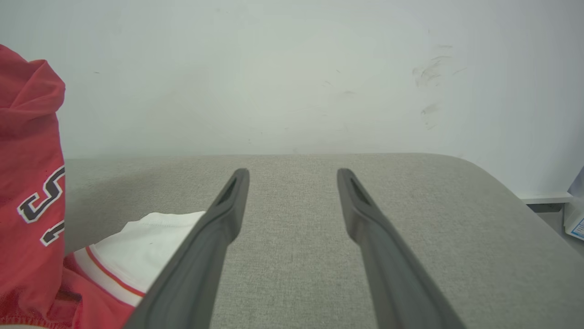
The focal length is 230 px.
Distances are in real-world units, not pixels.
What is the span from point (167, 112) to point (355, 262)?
0.61 metres

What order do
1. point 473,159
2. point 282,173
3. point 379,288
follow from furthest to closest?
point 473,159 > point 282,173 > point 379,288

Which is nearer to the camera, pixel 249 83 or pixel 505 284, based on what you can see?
pixel 505 284

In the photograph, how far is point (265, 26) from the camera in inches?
19.47

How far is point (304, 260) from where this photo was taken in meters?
0.23

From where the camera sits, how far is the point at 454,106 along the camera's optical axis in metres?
0.56

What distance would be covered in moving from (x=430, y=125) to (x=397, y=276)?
25.09 inches

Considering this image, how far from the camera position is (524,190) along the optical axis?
66.7 cm

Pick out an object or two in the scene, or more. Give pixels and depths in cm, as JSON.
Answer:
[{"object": "wall", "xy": [274, 69], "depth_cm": 53.9}]

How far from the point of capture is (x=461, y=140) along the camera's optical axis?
60.1 centimetres

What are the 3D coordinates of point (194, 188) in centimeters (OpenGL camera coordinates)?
(-15.4, -4.1, -34.8)

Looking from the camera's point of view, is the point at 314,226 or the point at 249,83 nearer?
the point at 314,226

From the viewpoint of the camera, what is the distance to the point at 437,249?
236mm

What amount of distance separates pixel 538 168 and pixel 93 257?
1.04 metres

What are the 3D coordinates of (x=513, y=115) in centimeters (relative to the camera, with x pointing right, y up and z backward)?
(58.2, 12.3, -55.7)

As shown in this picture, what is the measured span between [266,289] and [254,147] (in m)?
0.48

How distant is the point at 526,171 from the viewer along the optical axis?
63.4 centimetres

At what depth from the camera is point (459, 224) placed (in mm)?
265
